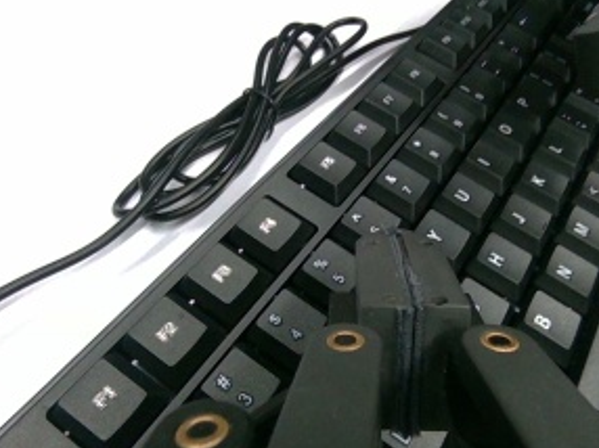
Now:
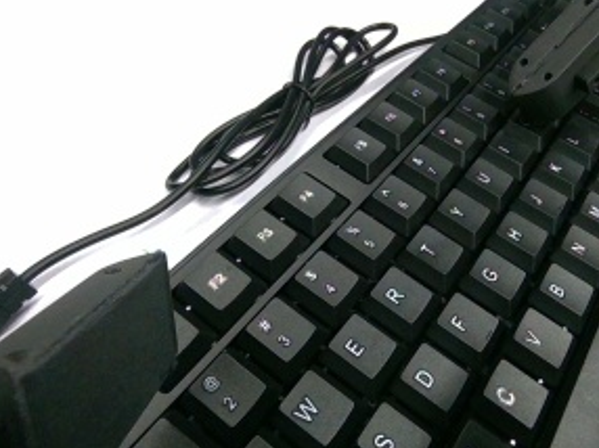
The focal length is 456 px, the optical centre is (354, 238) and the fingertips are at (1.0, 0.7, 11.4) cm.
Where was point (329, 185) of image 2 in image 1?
[295, 210]
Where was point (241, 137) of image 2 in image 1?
[198, 151]
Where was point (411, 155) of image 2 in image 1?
[383, 172]
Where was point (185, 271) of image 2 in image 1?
[129, 321]
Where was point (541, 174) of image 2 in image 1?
[523, 189]
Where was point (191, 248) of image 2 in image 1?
[136, 294]
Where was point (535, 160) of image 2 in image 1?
[516, 171]
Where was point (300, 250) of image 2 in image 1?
[262, 289]
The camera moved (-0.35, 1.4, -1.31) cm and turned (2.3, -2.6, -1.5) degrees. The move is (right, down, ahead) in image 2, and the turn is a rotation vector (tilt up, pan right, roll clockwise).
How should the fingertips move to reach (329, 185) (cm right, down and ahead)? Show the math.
Match in image 1: (295, 210)
Lens distortion: small
Corrected for the turn = (295, 210) rotated by (-2.3, 2.6, 1.5) degrees = (317, 227)
Disparity in y = 227 − 185 = 42 px
Pixels from centre = 227 − 238 = -11 px
Depth = (focal length × move down − pixels from centre × move ahead) / disparity = (456 × 1.4 − (-11) × (-1.31)) / 42 = (638.4 − 14.41) / 42 = 623.99 / 42 = 14.9 cm
Right of the camera = (x − centre x) × depth / focal length = (329 − 354) × 14.9 / 456 = -0.8 cm
Down from the camera = (y − centre y) × depth / focal length = (185 − 238) × 14.9 / 456 = -1.7 cm
From the fingertips = (right, down, depth) − fingertips = (-0.8, -1.7, 14.9) − (1.0, 0.7, 11.4) = (-1.8, -2.4, 3.5) cm
Between the fingers? no
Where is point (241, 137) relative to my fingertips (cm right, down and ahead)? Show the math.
Match in image 1: (198, 151)
Lens distortion: small
Corrected for the turn = (198, 151) rotated by (-2.3, 2.6, 1.5) degrees = (224, 167)
Disparity in y = 167 − 137 = 30 px
Pixels from centre = 167 − 238 = -71 px
Depth = (focal length × move down − pixels from centre × move ahead) / disparity = (456 × 1.4 − (-71) × (-1.31)) / 30 = (638.4 − 93.01) / 30 = 545.39 / 30 = 18.2 cm
Right of the camera = (x − centre x) × depth / focal length = (241 − 354) × 18.2 / 456 = -4.5 cm
Down from the camera = (y − centre y) × depth / focal length = (137 − 238) × 18.2 / 456 = -4.0 cm
From the fingertips = (right, down, depth) − fingertips = (-4.5, -4.0, 18.2) − (1.0, 0.7, 11.4) = (-5.5, -4.7, 6.8) cm
Between the fingers? no
